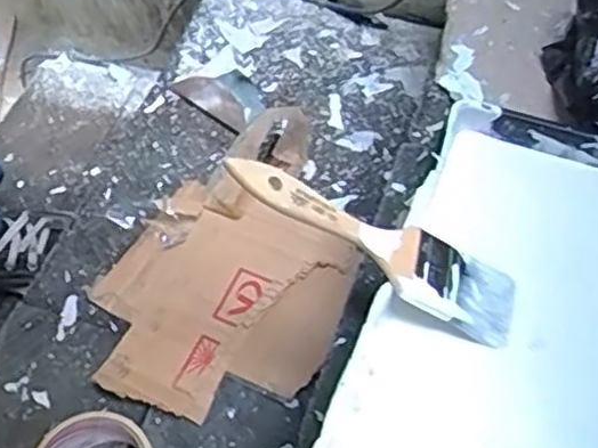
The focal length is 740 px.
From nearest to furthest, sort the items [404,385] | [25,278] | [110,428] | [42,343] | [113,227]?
1. [404,385]
2. [110,428]
3. [42,343]
4. [113,227]
5. [25,278]

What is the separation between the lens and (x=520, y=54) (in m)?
0.596

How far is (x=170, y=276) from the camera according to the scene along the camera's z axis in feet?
2.096

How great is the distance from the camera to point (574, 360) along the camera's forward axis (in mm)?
431

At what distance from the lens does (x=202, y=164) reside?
725mm

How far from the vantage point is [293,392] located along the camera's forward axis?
57.8 centimetres

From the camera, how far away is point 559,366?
430 mm

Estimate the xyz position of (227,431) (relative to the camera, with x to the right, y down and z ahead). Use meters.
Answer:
(-0.056, 0.163, 0.573)

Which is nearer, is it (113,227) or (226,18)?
(113,227)

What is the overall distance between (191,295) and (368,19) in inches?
14.88

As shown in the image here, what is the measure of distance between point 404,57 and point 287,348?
358 millimetres

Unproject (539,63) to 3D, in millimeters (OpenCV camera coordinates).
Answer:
(190, -127, 590)

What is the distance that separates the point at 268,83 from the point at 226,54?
0.215 feet

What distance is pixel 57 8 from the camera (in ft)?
3.207

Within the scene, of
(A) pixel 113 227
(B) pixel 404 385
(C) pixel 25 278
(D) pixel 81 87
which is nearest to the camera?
(B) pixel 404 385

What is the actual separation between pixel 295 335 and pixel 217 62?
0.343m

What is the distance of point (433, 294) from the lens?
0.417 meters

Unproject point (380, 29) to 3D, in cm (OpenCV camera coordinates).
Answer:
(8.9, -21.2, 81.4)

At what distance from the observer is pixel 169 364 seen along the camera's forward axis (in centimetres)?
59.1

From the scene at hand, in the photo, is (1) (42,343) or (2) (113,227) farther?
(2) (113,227)

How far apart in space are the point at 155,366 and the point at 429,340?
0.251 metres

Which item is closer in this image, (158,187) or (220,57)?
(158,187)

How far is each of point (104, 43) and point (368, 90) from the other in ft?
1.398
